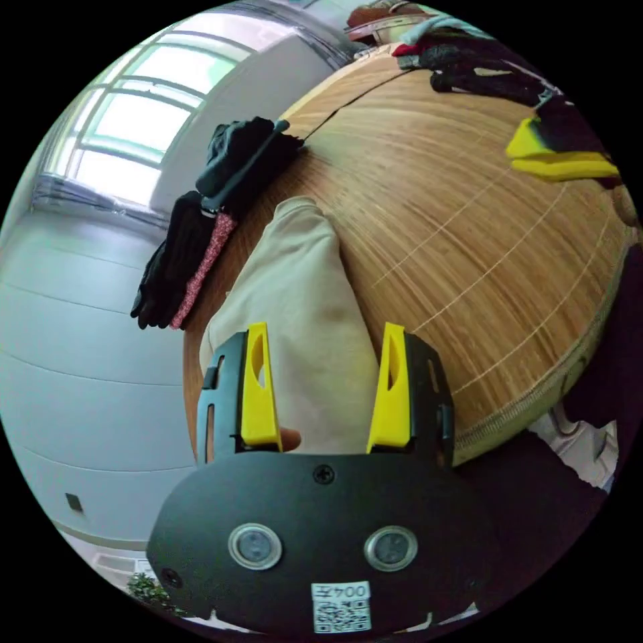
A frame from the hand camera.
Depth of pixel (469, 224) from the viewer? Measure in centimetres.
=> About 14.5 cm.
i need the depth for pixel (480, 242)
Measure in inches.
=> About 5.5 in.
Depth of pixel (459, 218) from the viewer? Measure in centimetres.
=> About 15.2 cm.
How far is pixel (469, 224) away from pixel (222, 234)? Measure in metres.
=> About 0.757 m.
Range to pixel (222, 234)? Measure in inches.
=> About 24.1 in.
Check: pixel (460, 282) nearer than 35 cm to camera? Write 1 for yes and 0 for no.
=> 1
